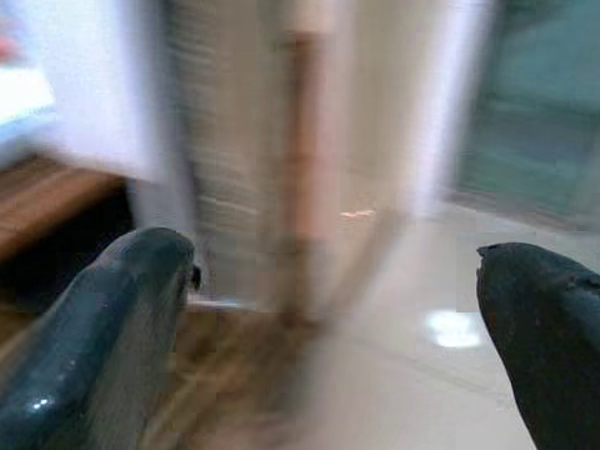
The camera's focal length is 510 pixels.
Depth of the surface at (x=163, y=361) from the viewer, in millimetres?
Roughly 92 millimetres
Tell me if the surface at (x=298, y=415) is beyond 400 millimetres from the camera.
Yes
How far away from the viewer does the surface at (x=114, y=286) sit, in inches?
Roughly 2.8 inches
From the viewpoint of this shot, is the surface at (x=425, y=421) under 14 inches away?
No
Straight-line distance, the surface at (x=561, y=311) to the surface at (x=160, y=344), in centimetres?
Roughly 6.3 centimetres
